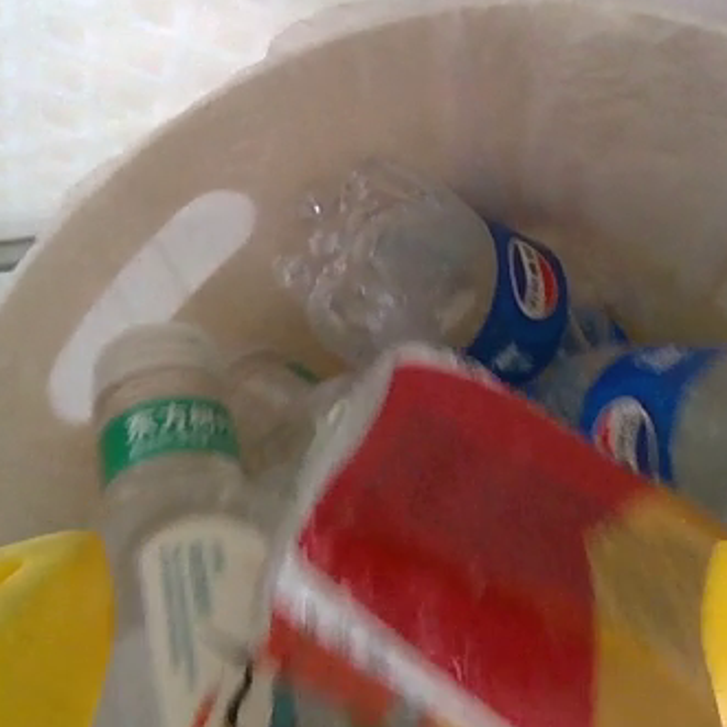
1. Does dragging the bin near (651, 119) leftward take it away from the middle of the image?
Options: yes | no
no
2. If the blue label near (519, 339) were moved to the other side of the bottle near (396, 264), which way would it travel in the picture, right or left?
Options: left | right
left
